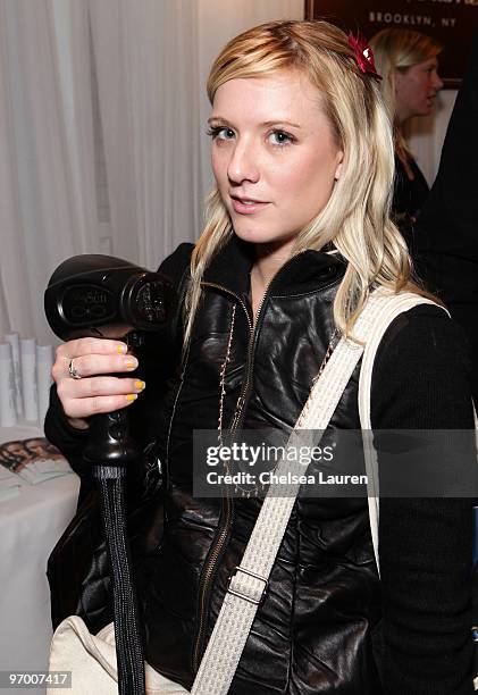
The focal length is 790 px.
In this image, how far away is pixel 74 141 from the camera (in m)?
2.03

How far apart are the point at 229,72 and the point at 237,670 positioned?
736 millimetres

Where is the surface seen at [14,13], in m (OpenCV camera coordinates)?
(-0.53, -0.79, 1.85)

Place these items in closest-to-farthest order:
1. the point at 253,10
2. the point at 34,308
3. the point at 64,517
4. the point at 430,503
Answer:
the point at 430,503 → the point at 64,517 → the point at 34,308 → the point at 253,10

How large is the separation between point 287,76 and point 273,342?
324 mm

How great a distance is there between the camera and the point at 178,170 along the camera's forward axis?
233 centimetres

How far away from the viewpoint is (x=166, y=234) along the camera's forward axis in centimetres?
230

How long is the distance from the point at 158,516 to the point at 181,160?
4.66ft

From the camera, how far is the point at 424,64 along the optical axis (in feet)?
9.52

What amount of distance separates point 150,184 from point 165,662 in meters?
1.50

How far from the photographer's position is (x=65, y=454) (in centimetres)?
115

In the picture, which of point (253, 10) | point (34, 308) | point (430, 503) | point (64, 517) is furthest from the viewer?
point (253, 10)

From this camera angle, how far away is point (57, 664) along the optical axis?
106 cm

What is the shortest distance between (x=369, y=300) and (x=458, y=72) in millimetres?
2667

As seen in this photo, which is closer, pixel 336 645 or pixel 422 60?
pixel 336 645

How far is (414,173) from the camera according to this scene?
9.43 ft

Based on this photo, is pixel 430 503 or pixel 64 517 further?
pixel 64 517

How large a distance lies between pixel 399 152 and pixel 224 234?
1795mm

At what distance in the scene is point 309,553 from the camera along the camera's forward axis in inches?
38.0

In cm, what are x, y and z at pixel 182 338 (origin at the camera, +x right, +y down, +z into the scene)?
(-8, -1, 116)

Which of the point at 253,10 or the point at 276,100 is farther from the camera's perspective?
the point at 253,10

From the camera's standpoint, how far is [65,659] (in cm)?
106

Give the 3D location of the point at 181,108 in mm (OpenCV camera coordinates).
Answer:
(-168, -694, 2287)
